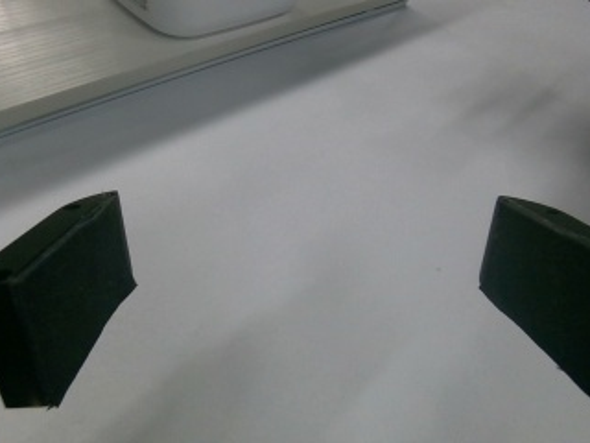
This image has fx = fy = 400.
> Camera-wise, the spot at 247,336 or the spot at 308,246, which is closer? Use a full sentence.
Out of the spot at 247,336 and the spot at 308,246, closest to the camera is the spot at 247,336.
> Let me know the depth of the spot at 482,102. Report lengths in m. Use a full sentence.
The distance from the camera to the spot at 482,102 is 0.290 meters.
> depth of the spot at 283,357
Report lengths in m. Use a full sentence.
The depth of the spot at 283,357 is 0.147 meters.
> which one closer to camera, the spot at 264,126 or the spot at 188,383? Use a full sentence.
Comparing the spot at 264,126 with the spot at 188,383, the nearer to the camera is the spot at 188,383.
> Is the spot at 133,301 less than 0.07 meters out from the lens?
No
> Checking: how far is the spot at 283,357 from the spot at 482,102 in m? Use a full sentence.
A straight line from the spot at 283,357 to the spot at 482,102 would be 0.240 meters long.
